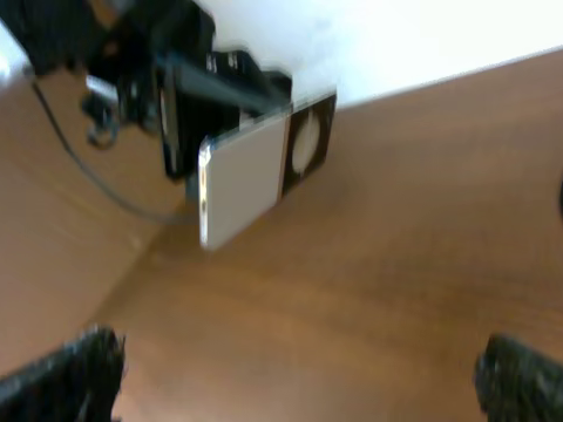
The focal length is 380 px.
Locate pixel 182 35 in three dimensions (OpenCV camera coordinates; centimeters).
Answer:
(-8.9, -15.9, 35.0)

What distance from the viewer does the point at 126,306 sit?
0.84m

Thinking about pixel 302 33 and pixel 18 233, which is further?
pixel 18 233

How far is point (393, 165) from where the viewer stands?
0.58m

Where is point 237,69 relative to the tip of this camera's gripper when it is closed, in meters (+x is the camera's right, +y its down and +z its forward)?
(-0.038, -0.140, 0.191)

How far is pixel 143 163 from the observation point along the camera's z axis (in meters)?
1.00

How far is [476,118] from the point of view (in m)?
0.53

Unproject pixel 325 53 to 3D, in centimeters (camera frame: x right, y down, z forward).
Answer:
(8.6, -30.4, 72.7)

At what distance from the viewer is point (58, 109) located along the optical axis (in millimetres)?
887

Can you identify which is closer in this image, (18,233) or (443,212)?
(443,212)

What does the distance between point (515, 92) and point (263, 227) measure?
45.3 centimetres

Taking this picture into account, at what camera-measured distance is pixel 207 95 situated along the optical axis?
0.869 feet

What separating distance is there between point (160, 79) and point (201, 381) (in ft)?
1.32

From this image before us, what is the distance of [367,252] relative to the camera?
485mm

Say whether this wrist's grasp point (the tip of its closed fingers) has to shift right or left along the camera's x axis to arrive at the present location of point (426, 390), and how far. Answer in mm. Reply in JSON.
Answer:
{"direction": "right", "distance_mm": 120}

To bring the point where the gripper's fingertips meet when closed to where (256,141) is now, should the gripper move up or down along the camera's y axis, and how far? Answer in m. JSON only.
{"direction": "up", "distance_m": 0.077}

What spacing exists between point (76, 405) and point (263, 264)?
537 mm

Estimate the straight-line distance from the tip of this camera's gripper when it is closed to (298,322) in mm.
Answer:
398

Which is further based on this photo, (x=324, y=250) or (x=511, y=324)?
(x=324, y=250)

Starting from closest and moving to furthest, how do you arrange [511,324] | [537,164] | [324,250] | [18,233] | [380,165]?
1. [511,324]
2. [537,164]
3. [324,250]
4. [380,165]
5. [18,233]

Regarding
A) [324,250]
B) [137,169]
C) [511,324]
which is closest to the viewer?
[511,324]

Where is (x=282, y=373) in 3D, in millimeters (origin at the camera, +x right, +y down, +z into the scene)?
(1, 187, 439)

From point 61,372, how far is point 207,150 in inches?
5.66

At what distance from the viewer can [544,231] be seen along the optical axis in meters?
0.35

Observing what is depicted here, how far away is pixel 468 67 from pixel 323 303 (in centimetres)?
44.4

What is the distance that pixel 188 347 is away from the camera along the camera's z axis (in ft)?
1.94

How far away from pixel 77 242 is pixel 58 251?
4.4 centimetres
